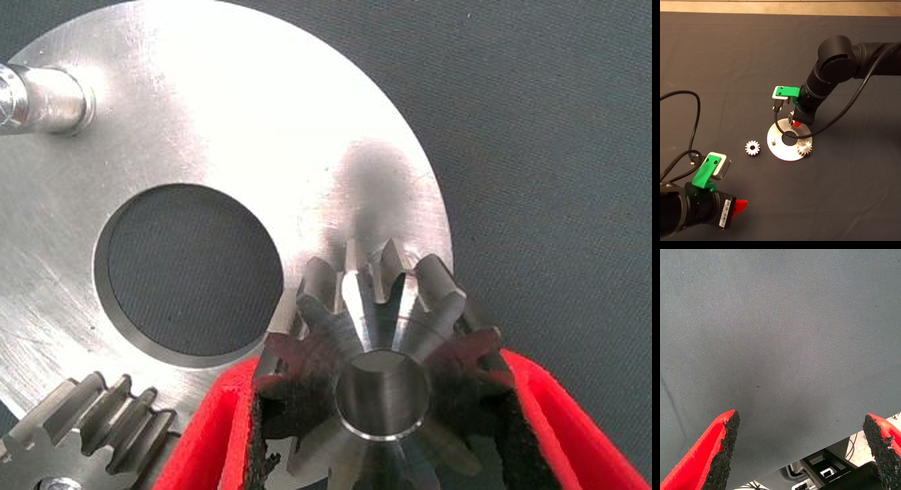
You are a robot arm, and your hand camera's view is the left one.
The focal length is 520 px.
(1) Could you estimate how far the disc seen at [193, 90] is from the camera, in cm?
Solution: Roughly 12.5 cm from the viewpoint.
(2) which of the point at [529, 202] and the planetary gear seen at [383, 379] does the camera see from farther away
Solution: The point at [529, 202].
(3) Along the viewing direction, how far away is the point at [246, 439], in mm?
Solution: 73 mm or so.
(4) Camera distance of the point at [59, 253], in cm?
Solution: Somewhere near 13.9 cm.
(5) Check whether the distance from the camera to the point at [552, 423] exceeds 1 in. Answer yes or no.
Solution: yes
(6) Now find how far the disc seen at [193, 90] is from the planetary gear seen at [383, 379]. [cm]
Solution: ~8.3 cm
